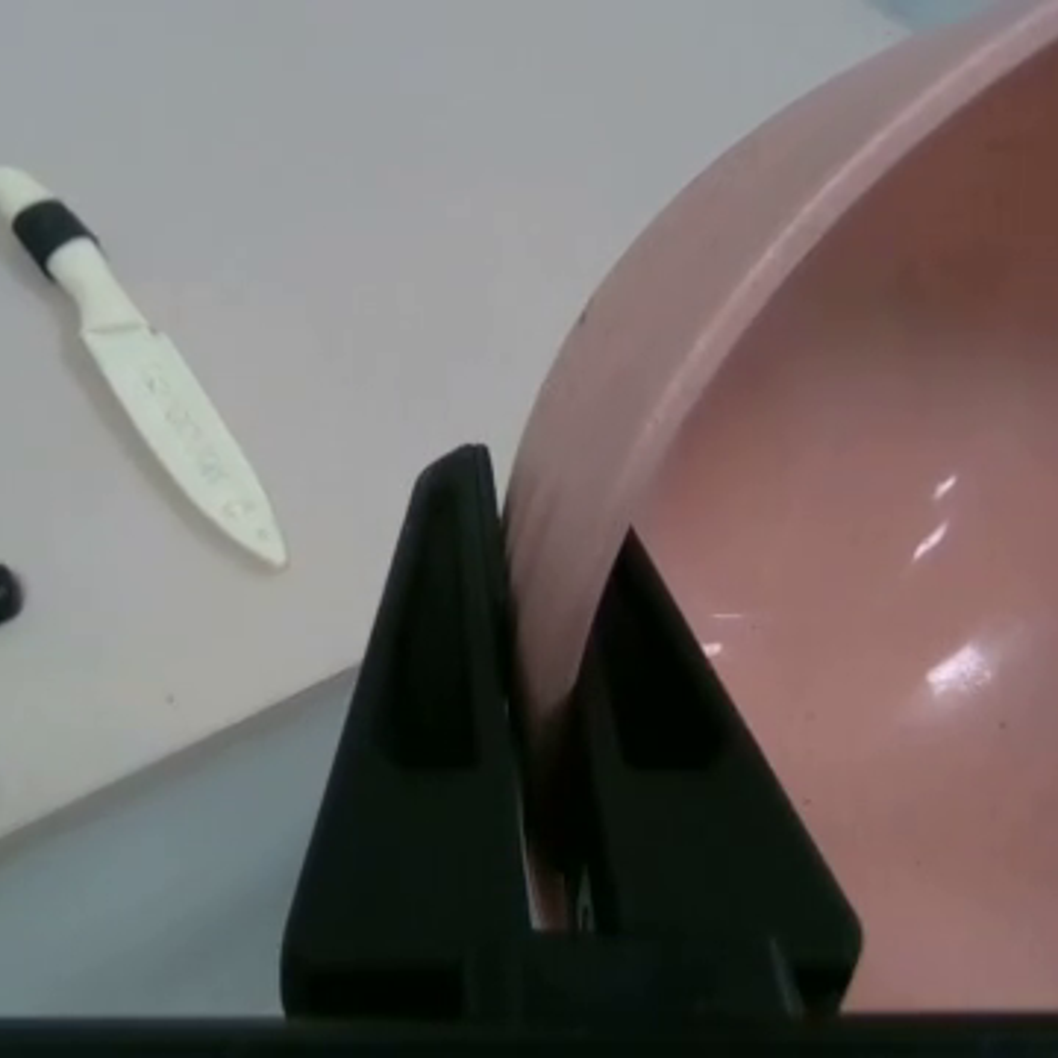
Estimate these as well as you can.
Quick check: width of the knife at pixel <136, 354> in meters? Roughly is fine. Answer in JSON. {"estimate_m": 0.03}
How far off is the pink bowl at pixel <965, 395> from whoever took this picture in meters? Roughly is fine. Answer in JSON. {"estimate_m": 0.14}
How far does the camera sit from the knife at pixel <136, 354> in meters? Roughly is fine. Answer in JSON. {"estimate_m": 0.34}
